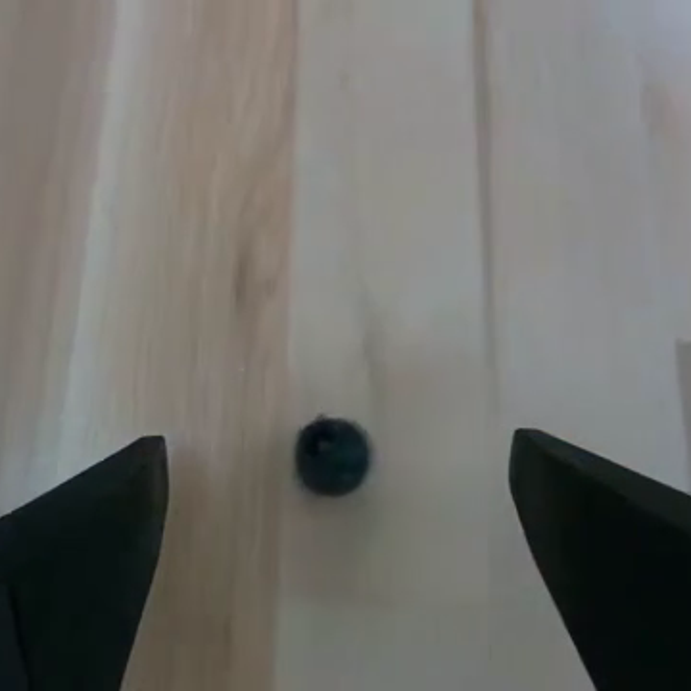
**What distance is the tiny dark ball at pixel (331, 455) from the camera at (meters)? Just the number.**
0.123

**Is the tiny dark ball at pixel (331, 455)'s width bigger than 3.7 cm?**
No.

